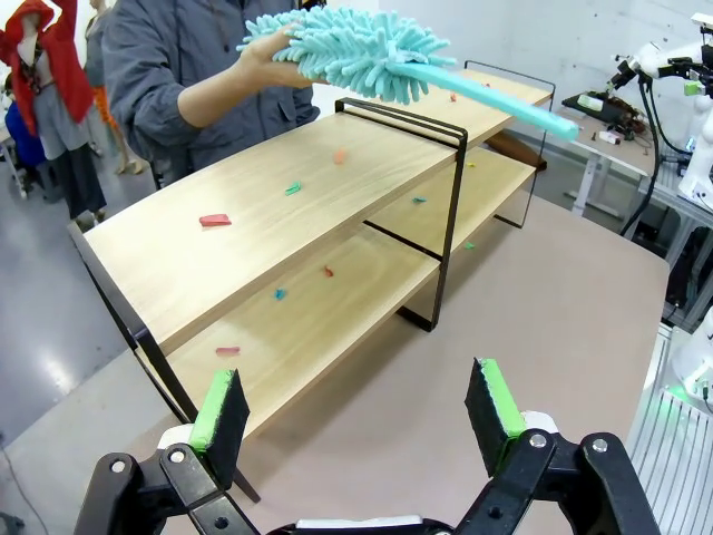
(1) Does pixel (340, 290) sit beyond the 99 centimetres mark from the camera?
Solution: No
